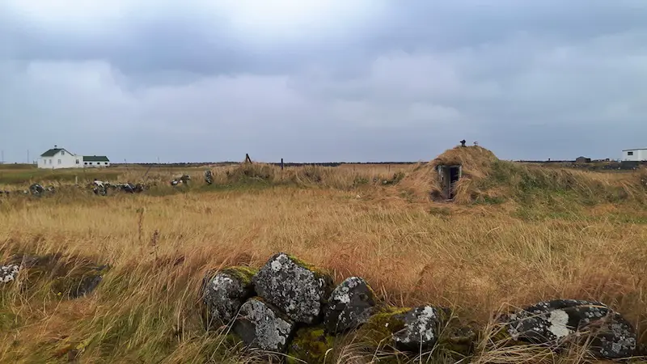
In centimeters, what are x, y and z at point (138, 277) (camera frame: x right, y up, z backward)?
(-209, -109, -470)

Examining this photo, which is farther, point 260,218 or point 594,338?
point 260,218

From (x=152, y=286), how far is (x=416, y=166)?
1770 centimetres

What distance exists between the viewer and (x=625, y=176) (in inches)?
774

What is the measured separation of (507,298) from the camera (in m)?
3.61

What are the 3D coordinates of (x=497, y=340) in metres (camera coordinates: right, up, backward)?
(1.31, -1.19, -3.12)

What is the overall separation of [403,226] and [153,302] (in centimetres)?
530

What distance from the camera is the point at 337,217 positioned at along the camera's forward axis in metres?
9.81

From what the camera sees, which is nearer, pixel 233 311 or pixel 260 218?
pixel 233 311

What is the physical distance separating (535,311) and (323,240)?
156 inches

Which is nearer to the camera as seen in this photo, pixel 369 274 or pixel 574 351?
pixel 574 351

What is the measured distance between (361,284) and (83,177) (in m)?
35.3

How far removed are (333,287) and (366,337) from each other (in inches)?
31.7

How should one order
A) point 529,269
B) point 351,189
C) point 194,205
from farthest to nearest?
point 351,189 > point 194,205 > point 529,269

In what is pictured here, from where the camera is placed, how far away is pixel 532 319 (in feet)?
10.4

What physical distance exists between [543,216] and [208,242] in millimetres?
9036

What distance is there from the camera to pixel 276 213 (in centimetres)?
1105

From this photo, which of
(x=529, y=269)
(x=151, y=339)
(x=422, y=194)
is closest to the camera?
(x=151, y=339)

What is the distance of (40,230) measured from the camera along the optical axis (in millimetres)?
7398

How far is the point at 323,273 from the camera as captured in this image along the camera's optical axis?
3967 mm

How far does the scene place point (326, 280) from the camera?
3887 millimetres

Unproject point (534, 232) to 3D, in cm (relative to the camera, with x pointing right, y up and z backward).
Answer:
(378, -90, -741)

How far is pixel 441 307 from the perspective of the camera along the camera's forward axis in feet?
11.0
